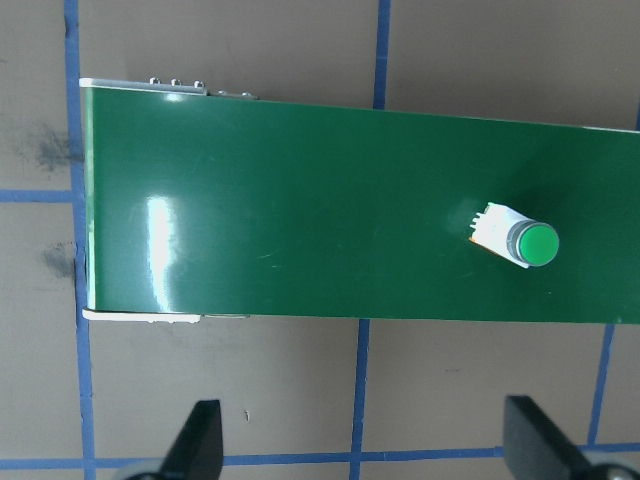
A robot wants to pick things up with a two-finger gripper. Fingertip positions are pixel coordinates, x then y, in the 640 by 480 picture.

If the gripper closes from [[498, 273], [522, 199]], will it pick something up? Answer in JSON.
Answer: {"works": true}

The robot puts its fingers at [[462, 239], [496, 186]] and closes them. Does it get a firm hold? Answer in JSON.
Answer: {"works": false, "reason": "misses"}

